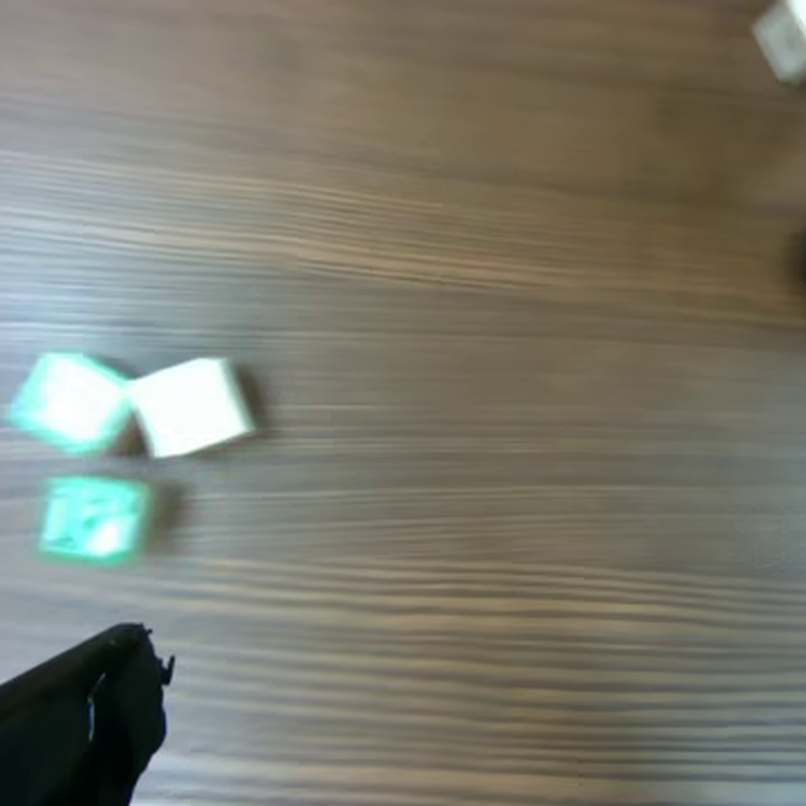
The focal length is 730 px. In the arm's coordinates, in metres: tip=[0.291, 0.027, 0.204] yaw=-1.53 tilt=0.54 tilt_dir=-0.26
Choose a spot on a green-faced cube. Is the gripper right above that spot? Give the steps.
Green-faced cube: at (72, 410)
Where the gripper would land: (421, 512)
Gap right in the image ≈ -0.127 m
Gap up in the image ≈ 0.039 m
Image right, in the arm's axes = (cos(yaw), sin(yaw)) = (cos(-1.53), sin(-1.53)) = (0.041, -0.999)
Image up, in the arm's axes = (-sin(yaw), cos(yaw)) = (0.999, 0.041)
Move = gap right × image right + gap up × image up = -0.127 × (0.041, -0.999) + 0.039 × (0.999, 0.041) = (0.034, 0.128) m
Goal = tip + move = (0.291, 0.027) + (0.034, 0.128) = (0.325, 0.155) m
Length of the move = √(0.034² + 0.128²) = 0.132 m
Lined up (within 0.02 m)? 0.132 ≥ 0.02, so no
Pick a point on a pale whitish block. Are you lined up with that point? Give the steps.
Pale whitish block: at (186, 399)
Where the gripper would land: (421, 512)
Gap right in the image ≈ -0.088 m
Gap up in the image ≈ 0.045 m
Image right, in the arm's axes = (cos(yaw), sin(yaw)) = (cos(-1.53), sin(-1.53)) = (0.041, -0.999)
Image up, in the arm's axes = (-sin(yaw), cos(yaw)) = (0.999, 0.041)
Move = gap right × image right + gap up × image up = -0.088 × (0.041, -0.999) + 0.045 × (0.999, 0.041) = (0.041, 0.090) m
Goal = tip + move = (0.291, 0.027) + (0.041, 0.090) = (0.332, 0.117) m
Length of the move = √(0.041² + 0.090²) = 0.099 m
Lined up (within 0.02 m)? 0.099 ≥ 0.02, so no
